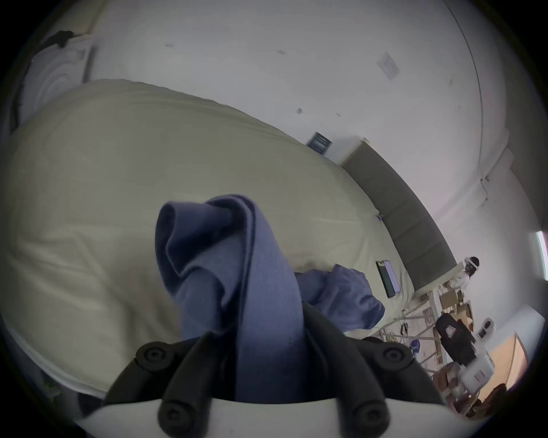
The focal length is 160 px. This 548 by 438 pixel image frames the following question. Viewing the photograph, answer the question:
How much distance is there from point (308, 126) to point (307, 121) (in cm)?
4.7

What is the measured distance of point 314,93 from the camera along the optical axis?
33.53 inches

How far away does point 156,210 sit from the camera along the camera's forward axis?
0.736 ft

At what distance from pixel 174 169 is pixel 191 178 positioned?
0.142ft

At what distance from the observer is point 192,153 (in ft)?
1.165

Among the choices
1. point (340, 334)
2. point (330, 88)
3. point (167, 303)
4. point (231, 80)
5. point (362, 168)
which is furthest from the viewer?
point (362, 168)

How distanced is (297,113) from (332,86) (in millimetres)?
332

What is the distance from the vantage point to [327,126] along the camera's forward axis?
1.073 m

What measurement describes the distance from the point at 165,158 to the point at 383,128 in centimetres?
162.7

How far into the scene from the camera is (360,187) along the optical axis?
1046 mm

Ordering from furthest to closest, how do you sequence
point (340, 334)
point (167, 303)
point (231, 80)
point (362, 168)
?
1. point (362, 168)
2. point (231, 80)
3. point (167, 303)
4. point (340, 334)

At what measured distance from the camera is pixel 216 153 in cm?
41.0

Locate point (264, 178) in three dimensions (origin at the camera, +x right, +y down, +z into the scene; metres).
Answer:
(-0.028, -0.120, 0.462)

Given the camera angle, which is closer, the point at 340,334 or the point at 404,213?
the point at 340,334

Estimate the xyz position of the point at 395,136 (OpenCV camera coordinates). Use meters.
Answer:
(1.186, -0.821, 1.162)

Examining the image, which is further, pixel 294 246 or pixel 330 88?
pixel 330 88

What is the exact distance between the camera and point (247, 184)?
0.400 m

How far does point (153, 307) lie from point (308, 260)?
316 millimetres

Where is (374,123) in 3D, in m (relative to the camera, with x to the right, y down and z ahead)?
(0.858, -0.830, 1.056)

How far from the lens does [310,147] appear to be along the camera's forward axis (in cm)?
120.1

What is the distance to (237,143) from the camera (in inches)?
20.18

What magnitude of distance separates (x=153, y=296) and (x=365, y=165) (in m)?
1.337
